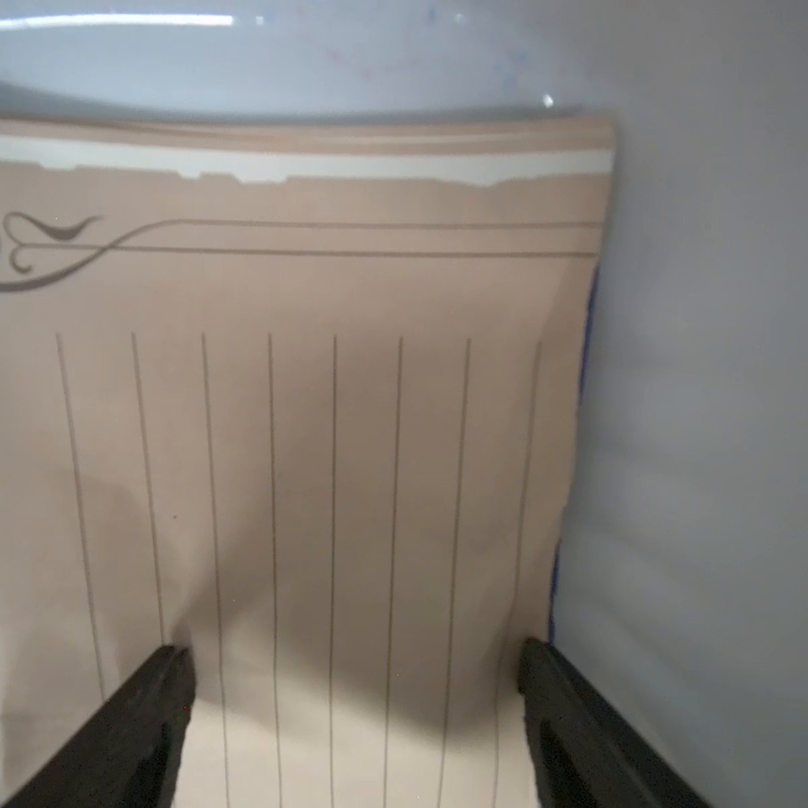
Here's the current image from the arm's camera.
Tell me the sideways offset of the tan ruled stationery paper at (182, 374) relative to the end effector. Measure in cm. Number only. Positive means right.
-3.3
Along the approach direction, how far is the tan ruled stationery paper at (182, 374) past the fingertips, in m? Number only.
0.015
